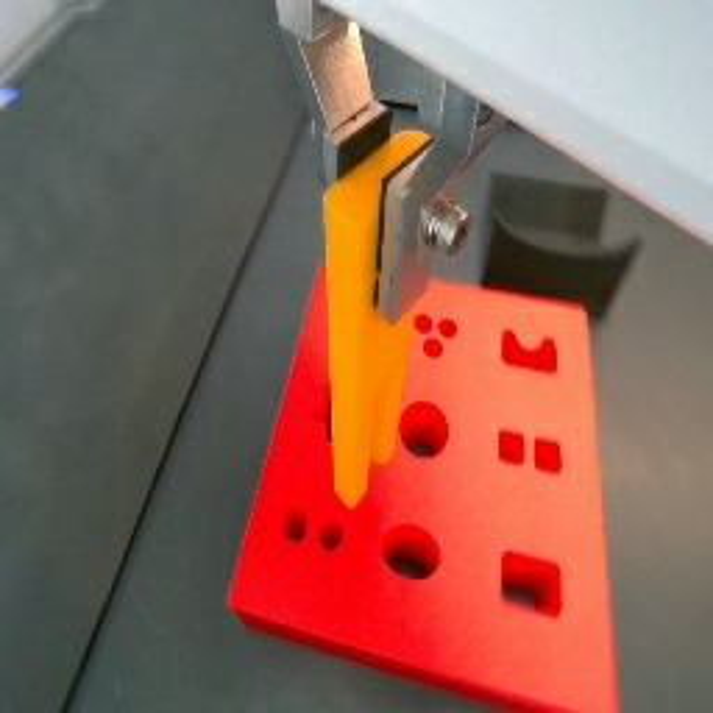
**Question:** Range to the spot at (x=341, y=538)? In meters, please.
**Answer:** 0.306 m.

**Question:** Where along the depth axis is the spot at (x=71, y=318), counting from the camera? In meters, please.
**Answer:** 0.333 m.

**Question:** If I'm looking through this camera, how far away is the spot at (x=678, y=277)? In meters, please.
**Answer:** 0.432 m.

